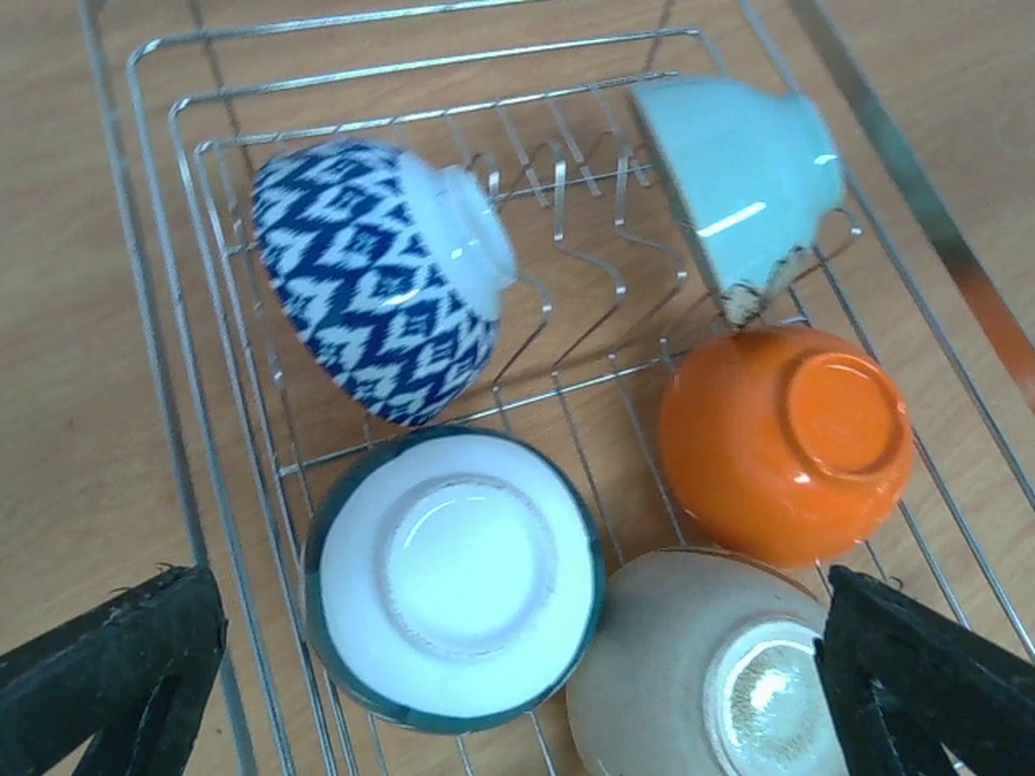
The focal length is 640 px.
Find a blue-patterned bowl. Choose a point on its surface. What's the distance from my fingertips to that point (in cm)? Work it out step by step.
Where the fingertips would meet: at (516, 607), depth ≈ 9.5 cm
Blue-patterned bowl: at (390, 262), depth ≈ 20.4 cm
Forward = object depth - fingertip depth = 20.4 - 9.5 = 10.9 cm
Right of the fingertips ≈ -4.0 cm
Down from the fingertips ≈ -7.3 cm
Distance = sqrt(forward^2 + right^2 + down^2) = sqrt(10.9^2 + (-4.0)^2 + (-7.3)^2) = 13.7 cm
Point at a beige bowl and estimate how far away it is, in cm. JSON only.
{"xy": [696, 679], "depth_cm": 20.7}
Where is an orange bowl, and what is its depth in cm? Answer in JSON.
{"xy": [788, 435], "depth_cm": 25.3}
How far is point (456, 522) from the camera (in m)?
0.208
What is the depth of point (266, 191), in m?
0.213
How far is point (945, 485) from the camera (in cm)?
34.7
